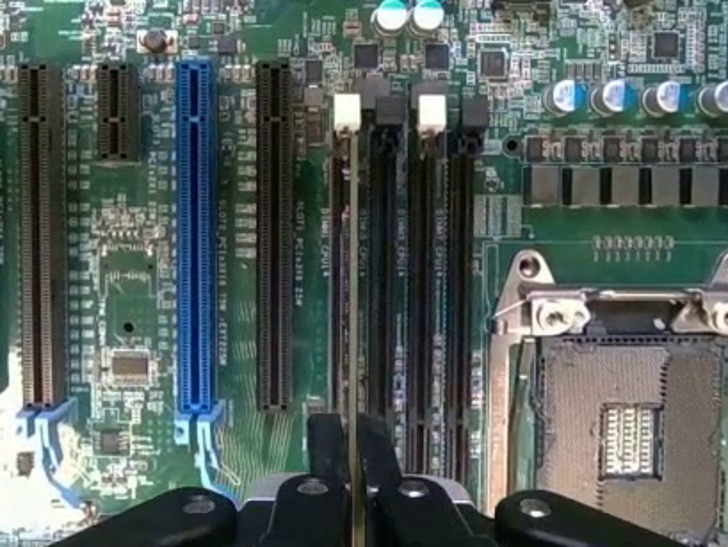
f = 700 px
1. Report the depth value at the spot at column 203, row 334. Give it in cm. Just the number.
18.0
2. What's the camera depth reading for the open CPU socket seen at column 629, row 408 (cm)? Just the number.
19.8
3. Let me check the distance from the spot at column 203, row 334 to the open CPU socket seen at column 629, row 408. Give it in cm. Just the number.
11.5
4. The spot at column 230, row 65 — depth (cm)? Just the number.
18.0
5. Please report the distance between the lens and the spot at column 152, row 9. Give it in cm. Just the number.
17.7
6. Say whether the spot at column 48, row 407 is located less than 40 cm from the camera that shot this. (yes/no)
yes
